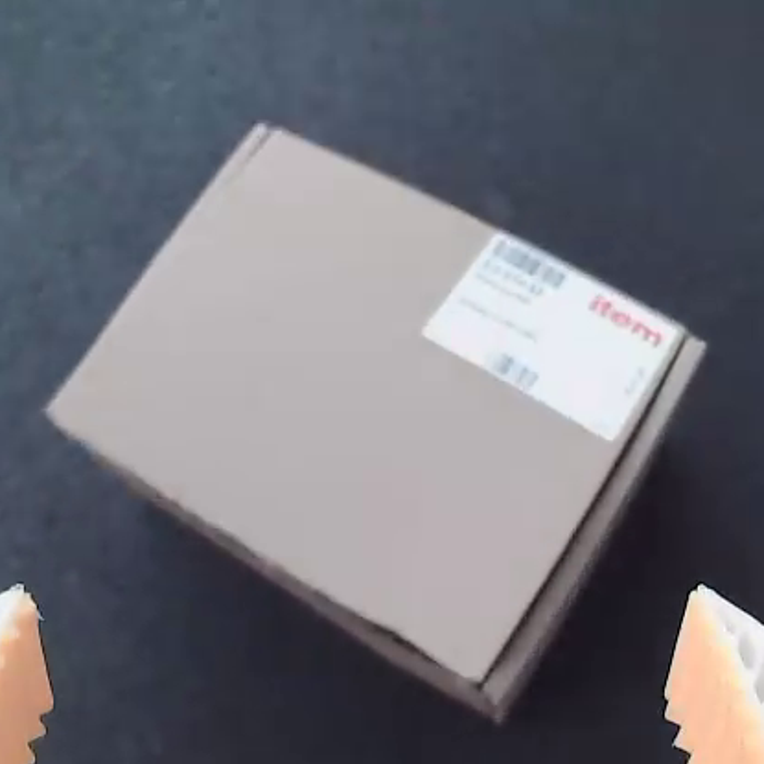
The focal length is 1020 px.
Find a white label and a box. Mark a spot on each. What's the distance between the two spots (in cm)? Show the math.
White label: pixel (536, 321), depth ≈ 30.5 cm
Box: pixel (396, 404), depth ≈ 30.3 cm
Difference across the image ≈ 5.0 cm
Depth difference = 30.5 − 30.3 = 0.2 cm
Distance = √(difference across the image² + depth difference²) = √(5.0² + 0.2²) = 5.0 cm
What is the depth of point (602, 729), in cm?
35.1
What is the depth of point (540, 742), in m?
0.353
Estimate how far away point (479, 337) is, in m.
0.306
